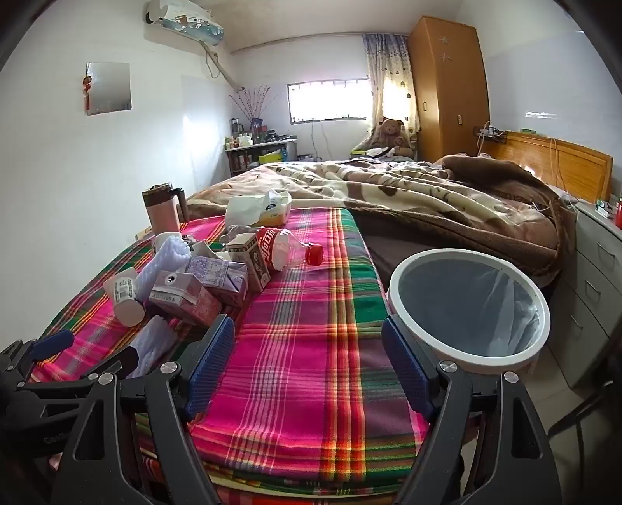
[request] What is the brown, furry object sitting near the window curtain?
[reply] A teddy bear
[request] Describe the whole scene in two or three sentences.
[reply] A bedroom is seen past black gripper jaws, with a table in front covered by a bright plaid cloth and cluttered with cartons, crumpled packaging and a plastic bottle. A lined bin stands to the right of the table, and behind it is a bed with a brown patterned blanket. A wooden wardrobe, a window and a wall-mounted air conditioner are in the background.
[request] By what amount is the spot at pixel <399, 127> deeper than the spot at pixel <376, 429>?
[reply] 209.1 cm
[request] What's the front-to-back distance from the spot at pixel <378, 403> to the spot at pixel <363, 100>, relative to the camera?
[reply] 212.4 cm
[request] I want to know how far the spot at pixel <381, 127> is from the red-capped plastic bottle at <285, 244>.
[reply] 253.7 cm
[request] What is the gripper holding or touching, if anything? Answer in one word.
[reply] Nothing
[request] Estimate the real-world distance between the white lined trash bin at <469, 306> and the spot at pixel <320, 242>.
[reply] 29.1 cm
